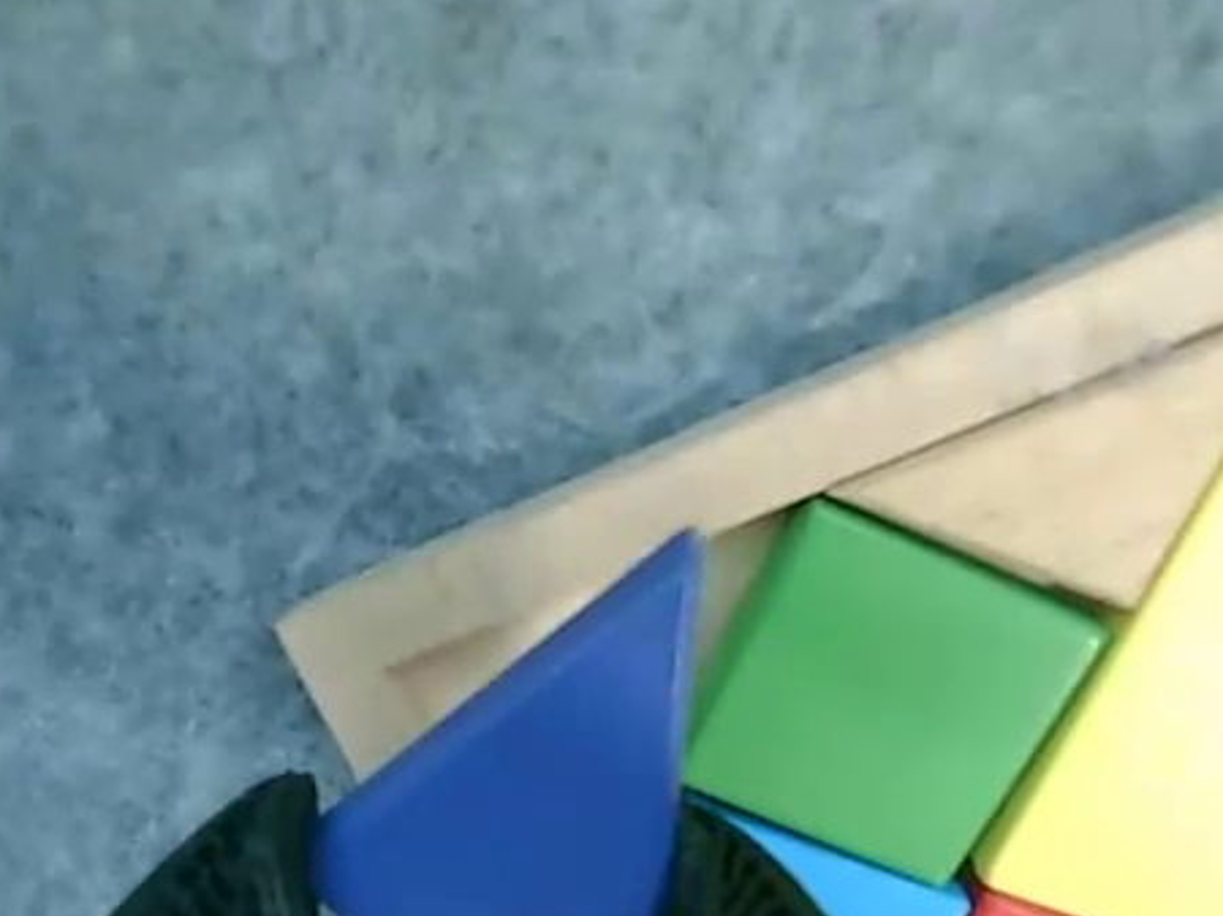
grip width for the green square - 3.6 centimeters.
the green square z distance from camera - 13.3 centimeters.
camera proximity the wooden tray vs the blue triangle - The blue triangle.
